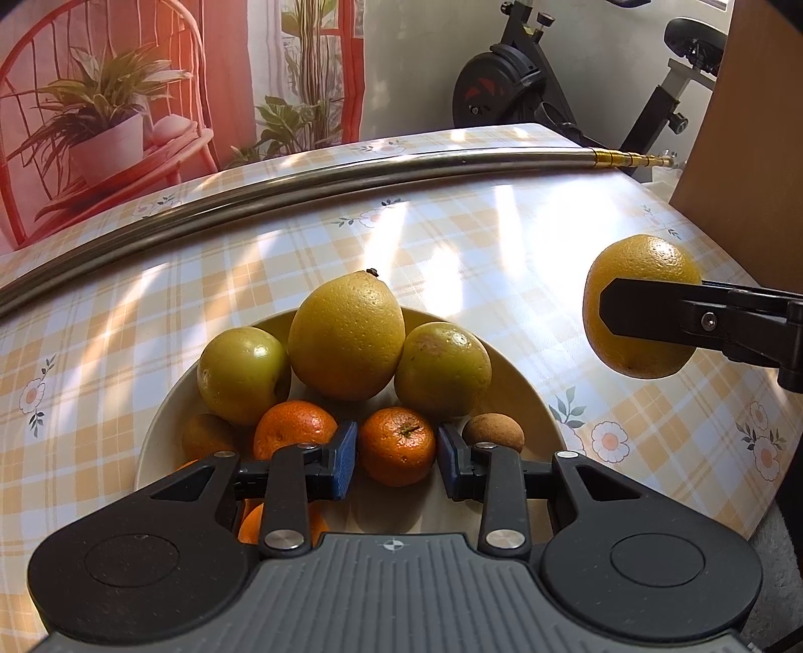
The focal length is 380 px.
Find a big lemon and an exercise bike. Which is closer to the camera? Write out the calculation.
Big lemon: at (347, 329), depth ≈ 16.2 cm
Exercise bike: at (508, 85), depth ≈ 96.3 cm
Depths: 16.2 < 96.3
Closer to the camera: big lemon
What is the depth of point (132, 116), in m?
0.415
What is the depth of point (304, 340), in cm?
16.3
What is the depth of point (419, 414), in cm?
16.4
